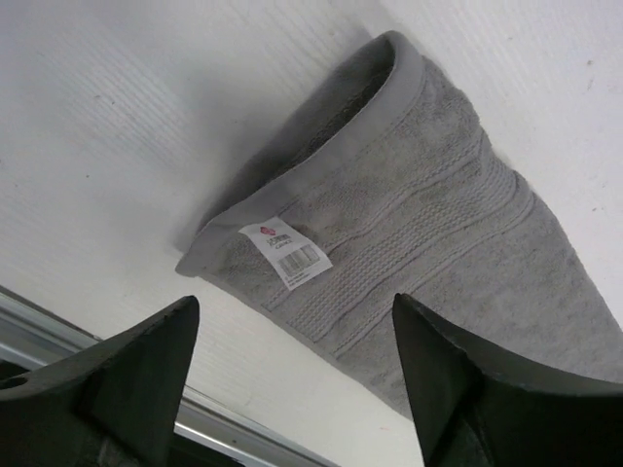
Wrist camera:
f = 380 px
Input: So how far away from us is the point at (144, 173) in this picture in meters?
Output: 0.195 m
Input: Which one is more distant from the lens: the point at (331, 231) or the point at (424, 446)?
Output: the point at (331, 231)
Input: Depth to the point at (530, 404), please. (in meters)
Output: 0.057 m
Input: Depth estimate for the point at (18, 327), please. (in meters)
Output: 0.216 m
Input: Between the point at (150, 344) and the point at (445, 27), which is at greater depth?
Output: the point at (445, 27)
